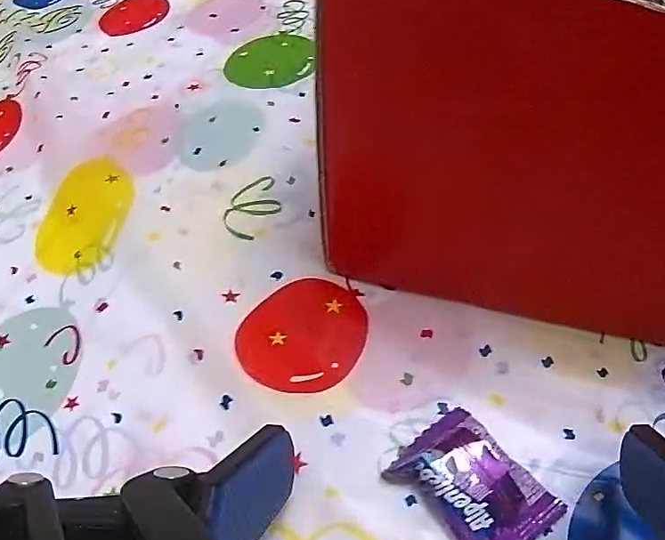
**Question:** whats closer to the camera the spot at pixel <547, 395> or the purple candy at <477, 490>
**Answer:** The purple candy at <477, 490> is nearer the lens.

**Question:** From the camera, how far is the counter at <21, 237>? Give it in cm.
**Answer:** Maybe 22.3 cm.

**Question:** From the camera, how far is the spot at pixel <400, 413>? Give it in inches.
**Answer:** Roughly 6.8 in.

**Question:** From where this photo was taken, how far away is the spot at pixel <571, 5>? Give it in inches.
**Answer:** Maybe 4.5 in.

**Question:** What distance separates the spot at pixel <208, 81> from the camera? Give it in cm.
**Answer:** Maybe 28.1 cm.

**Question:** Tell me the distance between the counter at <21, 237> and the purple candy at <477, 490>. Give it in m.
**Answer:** The distance is about 0.176 m.

